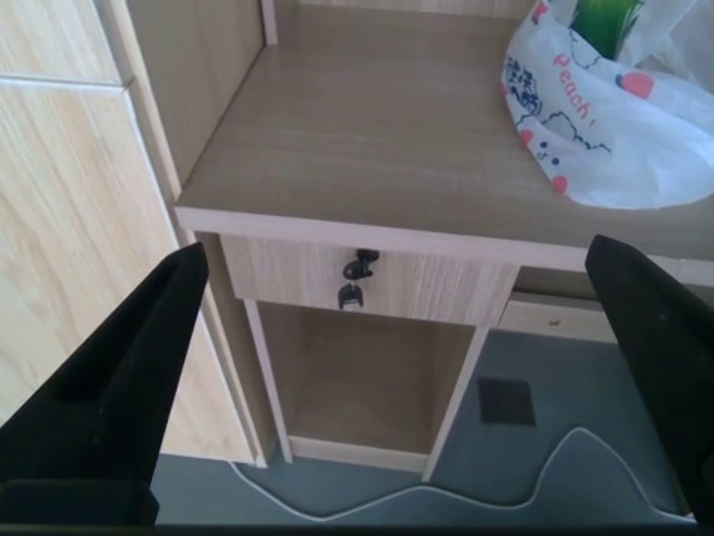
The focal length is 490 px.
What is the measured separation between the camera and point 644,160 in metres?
0.397

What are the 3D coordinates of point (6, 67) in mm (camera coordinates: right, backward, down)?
(-244, -339, -139)

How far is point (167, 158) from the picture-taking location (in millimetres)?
401

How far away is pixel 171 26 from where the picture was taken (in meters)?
0.377

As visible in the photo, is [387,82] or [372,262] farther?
[387,82]

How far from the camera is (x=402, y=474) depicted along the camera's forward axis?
3.029ft

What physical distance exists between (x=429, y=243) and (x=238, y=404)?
1.381 ft

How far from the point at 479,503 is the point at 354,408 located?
0.968 feet

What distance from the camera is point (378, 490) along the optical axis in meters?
0.902

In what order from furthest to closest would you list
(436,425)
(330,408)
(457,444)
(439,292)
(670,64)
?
(457,444) → (330,408) → (436,425) → (670,64) → (439,292)

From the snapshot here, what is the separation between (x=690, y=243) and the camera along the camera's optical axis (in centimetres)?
41.4

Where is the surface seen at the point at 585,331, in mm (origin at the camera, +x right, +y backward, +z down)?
(235, -506, 66)

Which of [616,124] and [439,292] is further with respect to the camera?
[439,292]

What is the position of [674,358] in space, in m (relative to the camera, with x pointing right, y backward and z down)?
(0.060, -0.093, 0.017)

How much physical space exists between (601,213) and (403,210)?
174mm

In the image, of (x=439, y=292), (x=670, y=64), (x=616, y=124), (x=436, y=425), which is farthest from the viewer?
(x=436, y=425)

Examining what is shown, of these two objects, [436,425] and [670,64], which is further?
[436,425]

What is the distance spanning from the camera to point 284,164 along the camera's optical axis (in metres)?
0.459

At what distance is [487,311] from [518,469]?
1.932ft

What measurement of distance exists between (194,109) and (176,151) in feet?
0.166

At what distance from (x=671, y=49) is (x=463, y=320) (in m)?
0.376

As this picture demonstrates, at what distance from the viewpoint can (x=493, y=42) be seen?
634 mm

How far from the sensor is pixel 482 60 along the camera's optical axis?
60.4 centimetres
